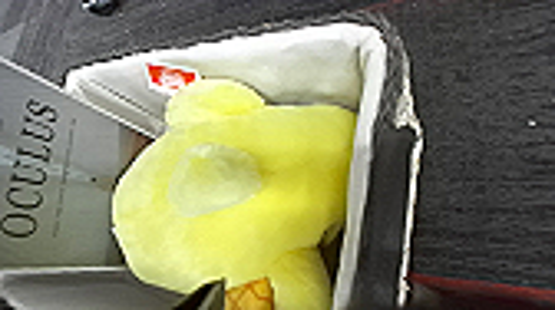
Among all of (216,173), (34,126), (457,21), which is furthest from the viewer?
(457,21)

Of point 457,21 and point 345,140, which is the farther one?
point 457,21

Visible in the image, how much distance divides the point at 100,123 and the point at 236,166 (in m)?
0.216

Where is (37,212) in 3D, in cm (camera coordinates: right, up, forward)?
(-19.4, -4.6, 24.0)

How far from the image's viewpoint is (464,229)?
26.5 cm

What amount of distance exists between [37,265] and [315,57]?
27.4 centimetres

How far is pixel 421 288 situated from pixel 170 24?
1.973 feet

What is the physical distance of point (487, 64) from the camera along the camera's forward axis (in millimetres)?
293

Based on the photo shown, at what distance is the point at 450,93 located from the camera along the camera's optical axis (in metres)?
0.302

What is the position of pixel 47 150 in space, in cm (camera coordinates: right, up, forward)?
(-19.9, 0.7, 25.8)

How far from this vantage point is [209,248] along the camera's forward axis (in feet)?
0.678

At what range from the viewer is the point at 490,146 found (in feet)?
0.895

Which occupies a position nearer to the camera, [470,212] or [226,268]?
[226,268]

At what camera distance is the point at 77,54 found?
724 millimetres

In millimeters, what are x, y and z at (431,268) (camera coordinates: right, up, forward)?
(151, -104, 268)

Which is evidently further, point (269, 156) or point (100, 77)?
point (100, 77)

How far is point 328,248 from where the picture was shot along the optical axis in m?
0.232

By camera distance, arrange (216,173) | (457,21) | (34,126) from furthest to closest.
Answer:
(457,21)
(34,126)
(216,173)

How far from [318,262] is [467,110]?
0.219m

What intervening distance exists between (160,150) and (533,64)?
13.92 inches

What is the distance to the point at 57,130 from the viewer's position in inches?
10.62

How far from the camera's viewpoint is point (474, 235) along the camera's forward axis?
0.260m

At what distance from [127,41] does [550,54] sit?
27.63 inches
